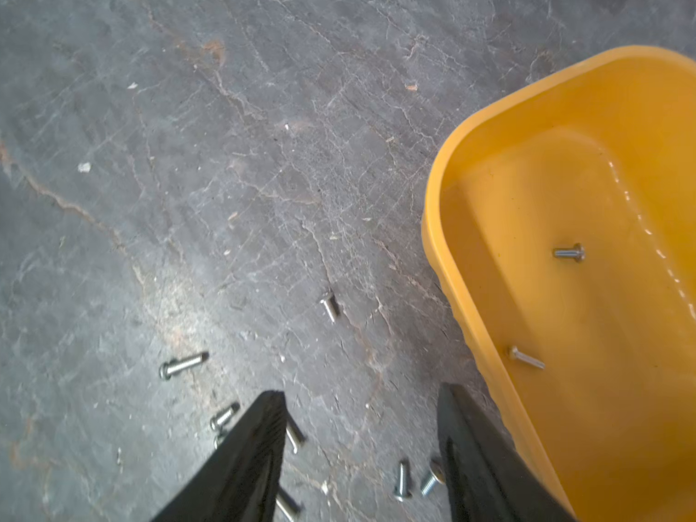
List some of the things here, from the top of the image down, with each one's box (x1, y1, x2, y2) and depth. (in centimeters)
1. silver metal screw: [552, 243, 586, 262]; 19.8 cm
2. silver metal screw: [159, 352, 209, 380]; 18.2 cm
3. silver metal screw: [210, 402, 240, 433]; 17.7 cm
4. silver metal screw: [393, 459, 412, 502]; 17.9 cm

